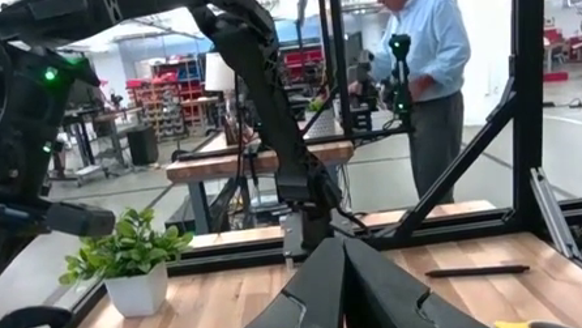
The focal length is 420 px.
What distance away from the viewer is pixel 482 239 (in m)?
0.71

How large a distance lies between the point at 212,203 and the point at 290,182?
134.3 centimetres

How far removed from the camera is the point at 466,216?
76.5cm

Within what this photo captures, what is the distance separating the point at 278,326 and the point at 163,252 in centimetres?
56.5

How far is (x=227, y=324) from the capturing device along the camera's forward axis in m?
0.57

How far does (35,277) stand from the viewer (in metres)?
2.86

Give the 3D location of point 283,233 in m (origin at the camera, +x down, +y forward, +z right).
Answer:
(0.135, 0.817, -0.013)

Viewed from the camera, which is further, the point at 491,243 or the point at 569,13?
the point at 569,13

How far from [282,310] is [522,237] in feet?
2.47

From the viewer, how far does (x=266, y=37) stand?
53.8 centimetres

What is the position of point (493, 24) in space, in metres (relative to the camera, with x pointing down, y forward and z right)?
(-1.481, 4.454, 2.160)

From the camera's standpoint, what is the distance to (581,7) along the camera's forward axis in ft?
14.49

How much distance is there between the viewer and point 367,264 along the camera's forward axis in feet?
0.28

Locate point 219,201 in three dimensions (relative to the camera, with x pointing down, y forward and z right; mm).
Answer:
(188, 2089, -346)

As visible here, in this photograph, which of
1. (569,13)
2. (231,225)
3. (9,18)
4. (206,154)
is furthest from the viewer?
(569,13)

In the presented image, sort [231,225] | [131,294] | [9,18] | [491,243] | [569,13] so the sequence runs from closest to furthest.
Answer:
[9,18]
[131,294]
[491,243]
[231,225]
[569,13]

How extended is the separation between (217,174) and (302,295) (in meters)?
1.71

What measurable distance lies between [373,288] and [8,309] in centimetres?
301.6

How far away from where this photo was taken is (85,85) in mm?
380

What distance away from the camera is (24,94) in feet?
1.14

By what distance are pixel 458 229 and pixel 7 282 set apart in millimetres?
3094

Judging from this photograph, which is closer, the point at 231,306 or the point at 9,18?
the point at 9,18

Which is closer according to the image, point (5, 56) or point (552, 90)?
point (5, 56)
